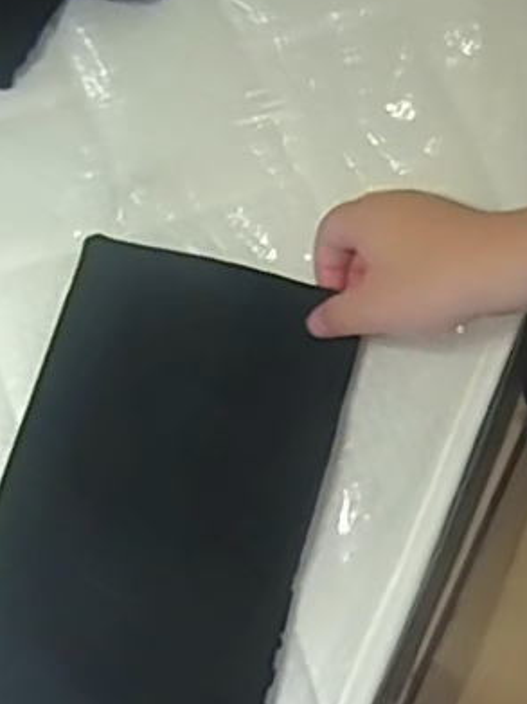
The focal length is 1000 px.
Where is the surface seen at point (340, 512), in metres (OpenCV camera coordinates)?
(0.043, 0.089, 0.563)

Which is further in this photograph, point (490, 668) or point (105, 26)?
point (490, 668)

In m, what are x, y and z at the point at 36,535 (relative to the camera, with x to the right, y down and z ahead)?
(-0.126, 0.102, 0.559)

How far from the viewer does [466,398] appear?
0.586 m

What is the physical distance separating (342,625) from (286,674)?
0.041m

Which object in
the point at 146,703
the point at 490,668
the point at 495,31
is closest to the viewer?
the point at 146,703

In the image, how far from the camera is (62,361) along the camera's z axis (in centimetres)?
58.4

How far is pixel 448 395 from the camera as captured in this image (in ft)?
1.937

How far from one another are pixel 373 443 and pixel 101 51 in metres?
0.306

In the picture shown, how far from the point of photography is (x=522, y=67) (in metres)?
0.634

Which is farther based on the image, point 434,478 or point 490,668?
point 490,668

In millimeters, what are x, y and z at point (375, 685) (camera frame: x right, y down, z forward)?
(61, 182, 553)

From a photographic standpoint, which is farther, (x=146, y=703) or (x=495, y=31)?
(x=495, y=31)

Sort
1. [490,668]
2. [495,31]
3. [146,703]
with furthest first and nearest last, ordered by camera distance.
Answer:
[490,668]
[495,31]
[146,703]

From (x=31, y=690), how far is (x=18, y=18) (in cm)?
41.4

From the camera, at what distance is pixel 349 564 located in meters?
0.560

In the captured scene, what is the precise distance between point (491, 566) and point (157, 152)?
583mm

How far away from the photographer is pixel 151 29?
25.66 inches

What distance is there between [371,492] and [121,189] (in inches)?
9.31

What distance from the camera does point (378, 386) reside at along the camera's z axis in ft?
1.916

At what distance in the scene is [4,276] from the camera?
0.603 metres

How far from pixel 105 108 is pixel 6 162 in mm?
70

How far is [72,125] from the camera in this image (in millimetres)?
630
